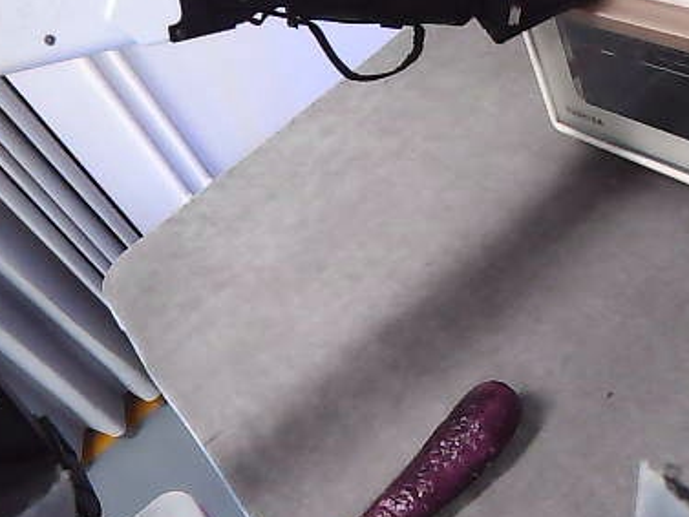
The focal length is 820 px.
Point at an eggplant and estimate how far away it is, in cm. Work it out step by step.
Location: (430, 466)
Opposite edges: (410, 465), (451, 501)
Size in the image = sqrt((451 - 410)^2 + (501 - 465)^2) = 55 px
Physical size ≈ 3.7 cm
Depth = focal length * physical size / size in the image = 820 * 3.7 / 55 = 55.2 cm
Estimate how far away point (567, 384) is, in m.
0.59
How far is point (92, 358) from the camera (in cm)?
184.0
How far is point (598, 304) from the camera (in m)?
0.62
